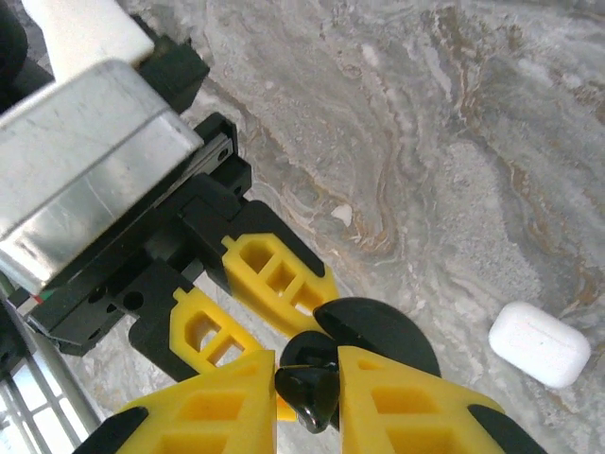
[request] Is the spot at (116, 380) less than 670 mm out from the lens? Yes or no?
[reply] Yes.
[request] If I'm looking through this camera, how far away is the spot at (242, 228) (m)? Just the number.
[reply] 0.130
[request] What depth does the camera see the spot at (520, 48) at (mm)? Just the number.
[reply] 348
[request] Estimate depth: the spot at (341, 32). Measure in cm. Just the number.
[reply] 41.0
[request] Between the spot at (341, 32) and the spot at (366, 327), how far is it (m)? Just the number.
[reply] 0.389
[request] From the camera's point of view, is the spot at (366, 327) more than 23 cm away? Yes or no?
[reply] No.
